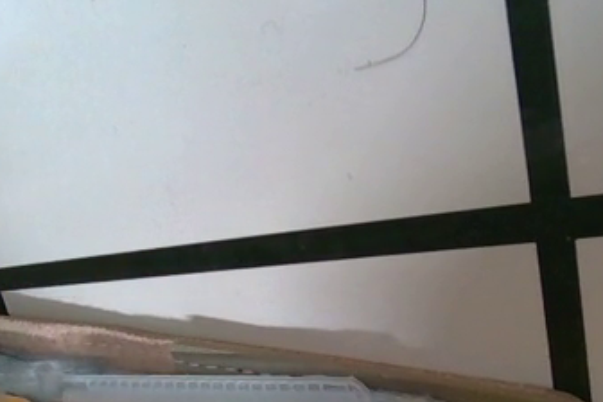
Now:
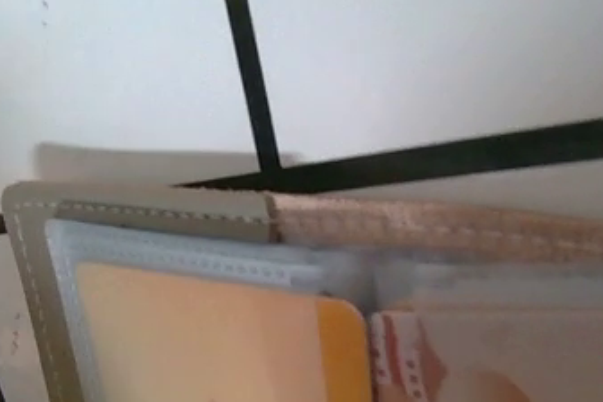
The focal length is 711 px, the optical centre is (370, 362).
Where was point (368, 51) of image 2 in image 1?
[27, 190]
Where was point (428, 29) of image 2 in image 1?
[57, 178]
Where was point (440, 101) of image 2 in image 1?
[74, 228]
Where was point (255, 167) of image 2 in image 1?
out of view
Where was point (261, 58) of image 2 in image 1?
out of view
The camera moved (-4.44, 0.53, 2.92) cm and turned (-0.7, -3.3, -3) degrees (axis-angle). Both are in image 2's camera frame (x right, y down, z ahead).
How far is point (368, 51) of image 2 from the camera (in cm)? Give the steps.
Same point in image 1: (27, 190)
Lens distortion: small
Without the rotation = (27, 190) rotated by (0.7, 3.3, 3) degrees = (85, 169)
Shift in x = 85 - 368 = -283 px
Pixels from centre = 85 - 370 = -285 px
Depth = (focal length * move right - pixels from centre * move ahead) / shift = (711 * (-4.44) - (-285) * 2.92) / (-283) = (-3156.84 - (-832.2)) / (-283) = -2324.64 / (-283) = 8.2 cm
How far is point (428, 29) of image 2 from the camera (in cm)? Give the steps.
Same point in image 1: (57, 178)
Lens distortion: small
Without the rotation = (57, 178) rotated by (0.7, 3.3, 3) degrees = (114, 158)
Shift in x = 114 - 428 = -314 px
Pixels from centre = 114 - 370 = -256 px
Depth = (focal length * move right - pixels from centre * move ahead) / shift = (711 * (-4.44) - (-256) * 2.92) / (-314) = (-3156.84 - (-747.52)) / (-314) = -2409.32 / (-314) = 7.7 cm
